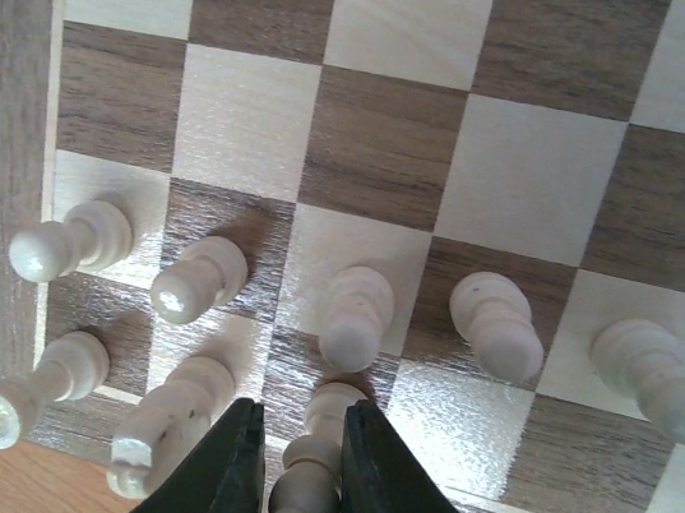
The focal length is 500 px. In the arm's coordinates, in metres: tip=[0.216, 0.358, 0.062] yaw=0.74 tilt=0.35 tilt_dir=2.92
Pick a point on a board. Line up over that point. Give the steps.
Board: pixel (427, 116)
Where the gripper would land: (309, 419)
Offset right in the picture ≈ 0.021 m
Offset up in the picture ≈ 0.057 m
Picture right, in the arm's axes = (cos(yaw), sin(yaw)) = (cos(0.74), sin(0.74)) = (0.738, 0.674)
Picture up, in the arm's axes = (-sin(yaw), cos(yaw)) = (-0.674, 0.738)
Move = offset right · picture right + offset up · picture up = 0.021 · (0.738, 0.674) + 0.057 · (-0.674, 0.738) = (-0.023, 0.056) m
New position = tip + move = (0.216, 0.358) + (-0.023, 0.056) = (0.193, 0.414) m
Distance to move = √((-0.023)² + 0.056²) = 0.061 m
Lined up already (within 0.02 m)? 0.061 ≥ 0.02, so no
